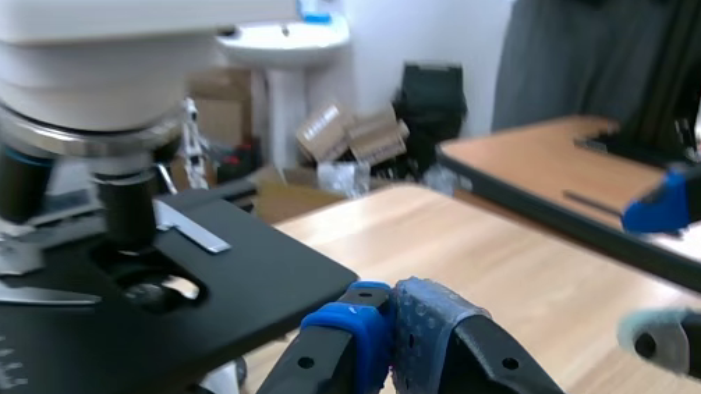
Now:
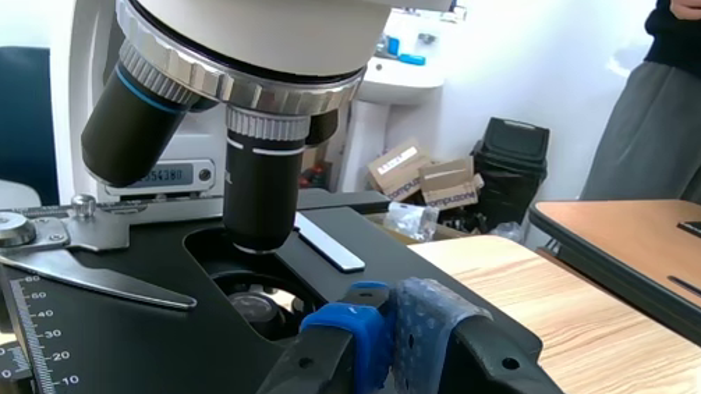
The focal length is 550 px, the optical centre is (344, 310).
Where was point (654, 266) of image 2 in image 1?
[550, 186]
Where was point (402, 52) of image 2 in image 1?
[306, 12]
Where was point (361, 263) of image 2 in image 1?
[227, 245]
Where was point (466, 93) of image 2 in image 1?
[375, 42]
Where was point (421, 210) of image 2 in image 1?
[353, 168]
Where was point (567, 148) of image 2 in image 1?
[481, 80]
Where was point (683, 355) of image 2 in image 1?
[575, 263]
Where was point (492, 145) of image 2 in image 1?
[410, 91]
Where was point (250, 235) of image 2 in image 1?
[126, 242]
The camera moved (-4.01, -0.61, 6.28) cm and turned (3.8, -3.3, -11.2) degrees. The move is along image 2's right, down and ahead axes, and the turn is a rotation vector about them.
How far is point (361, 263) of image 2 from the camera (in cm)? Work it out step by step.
Match in image 1: (227, 245)
Lens distortion: small
Corrected for the turn = (227, 245) rotated by (-3.8, 3.3, 11.2) degrees = (271, 264)
Shift in x = 271 - 361 = -90 px
Pixels from centre = 271 - 344 = -73 px
Depth = (focal length × move right - pixels from centre × move ahead) / shift = (550 × (-4.01) - (-73) × 6.28) / (-90) = (-2205.5 - (-458.44)) / (-90) = -1747.06 / (-90) = 19.4 cm
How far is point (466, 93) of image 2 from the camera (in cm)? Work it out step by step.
Match in image 1: (375, 42)
Lens distortion: small
Corrected for the turn = (375, 42) rotated by (-3.8, 3.3, 11.2) degrees = (452, 98)
Shift in x = 452 - 466 = -14 px
Pixels from centre = 452 - 344 = 108 px
Depth = (focal length × move right - pixels from centre × move ahead) / shift = (550 × (-4.01) - 108 × 6.28) / (-14) = (-2205.5 - 678.24) / (-14) = -2883.74 / (-14) = 206.0 cm
